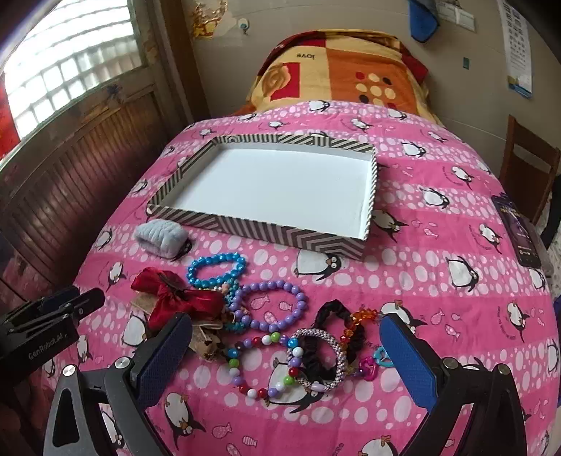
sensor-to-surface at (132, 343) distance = 7.7 inches
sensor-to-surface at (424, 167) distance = 13.6 inches
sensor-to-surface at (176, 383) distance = 6.5 inches
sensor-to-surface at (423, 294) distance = 7.8 inches
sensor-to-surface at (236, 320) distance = 7.8 inches
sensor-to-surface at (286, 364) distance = 6.9 inches
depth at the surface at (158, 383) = 2.5 inches
